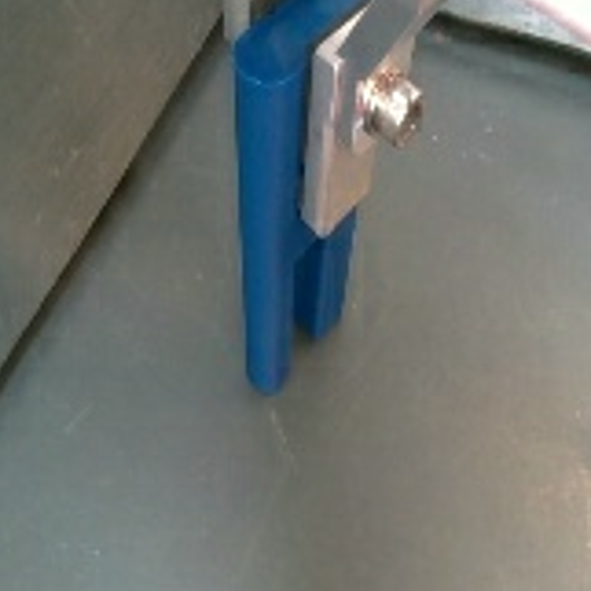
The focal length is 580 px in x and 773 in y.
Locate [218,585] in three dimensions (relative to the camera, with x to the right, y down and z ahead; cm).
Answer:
(-2.3, 6.4, 17.0)

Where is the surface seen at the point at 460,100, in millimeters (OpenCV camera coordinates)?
(74, -66, 263)

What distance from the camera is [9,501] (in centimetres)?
17.9

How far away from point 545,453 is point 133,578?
0.13m

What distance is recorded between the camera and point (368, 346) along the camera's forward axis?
0.21m

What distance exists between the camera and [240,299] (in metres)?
0.21

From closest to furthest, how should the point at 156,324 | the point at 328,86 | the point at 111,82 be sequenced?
the point at 328,86, the point at 156,324, the point at 111,82

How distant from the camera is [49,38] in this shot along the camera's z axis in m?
0.21

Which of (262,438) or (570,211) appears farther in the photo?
(570,211)

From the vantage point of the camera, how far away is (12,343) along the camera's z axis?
0.19 metres

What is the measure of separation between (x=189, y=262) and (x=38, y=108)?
0.230ft

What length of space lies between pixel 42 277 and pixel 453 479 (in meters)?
0.15

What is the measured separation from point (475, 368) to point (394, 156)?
0.263 ft

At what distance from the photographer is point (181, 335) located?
0.679 ft

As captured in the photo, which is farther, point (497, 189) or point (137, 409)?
point (497, 189)

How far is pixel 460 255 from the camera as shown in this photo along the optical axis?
22.4 centimetres

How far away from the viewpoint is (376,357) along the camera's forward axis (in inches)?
8.03

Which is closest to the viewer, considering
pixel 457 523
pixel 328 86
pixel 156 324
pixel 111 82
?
pixel 328 86

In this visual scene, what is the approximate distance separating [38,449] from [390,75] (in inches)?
5.72

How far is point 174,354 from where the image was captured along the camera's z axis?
0.668 feet

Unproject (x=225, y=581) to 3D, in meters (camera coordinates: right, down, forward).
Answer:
(-0.021, 0.064, 0.170)

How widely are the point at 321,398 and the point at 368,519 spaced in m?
0.03

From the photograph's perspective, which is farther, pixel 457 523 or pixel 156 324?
pixel 156 324
